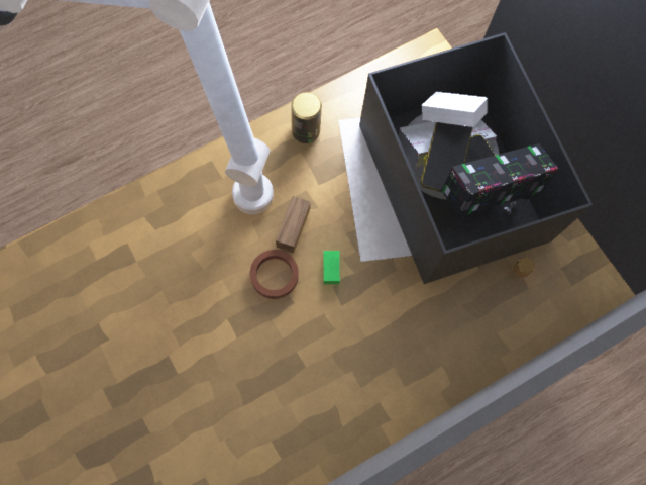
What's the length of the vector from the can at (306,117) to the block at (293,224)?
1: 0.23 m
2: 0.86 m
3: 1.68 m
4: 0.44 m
1

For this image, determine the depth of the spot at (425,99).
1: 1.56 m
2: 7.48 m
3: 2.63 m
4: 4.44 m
1

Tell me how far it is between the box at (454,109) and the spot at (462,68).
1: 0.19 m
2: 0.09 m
1

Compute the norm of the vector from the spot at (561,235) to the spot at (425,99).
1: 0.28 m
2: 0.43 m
2

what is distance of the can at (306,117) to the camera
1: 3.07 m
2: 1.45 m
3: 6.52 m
2

